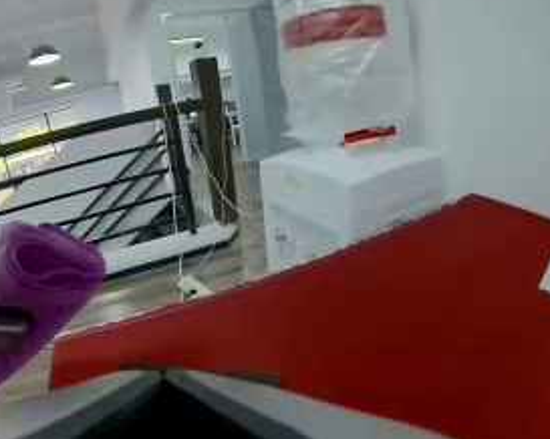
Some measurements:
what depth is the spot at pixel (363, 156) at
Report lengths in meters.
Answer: 0.614 m
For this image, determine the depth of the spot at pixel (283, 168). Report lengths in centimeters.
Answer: 67.2 cm
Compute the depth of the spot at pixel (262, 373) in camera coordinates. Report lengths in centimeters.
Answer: 25.9 cm
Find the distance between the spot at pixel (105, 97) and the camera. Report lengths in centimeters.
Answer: 454.1 cm
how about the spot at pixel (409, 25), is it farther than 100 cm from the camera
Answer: no
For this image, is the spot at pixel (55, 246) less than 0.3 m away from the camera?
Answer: yes
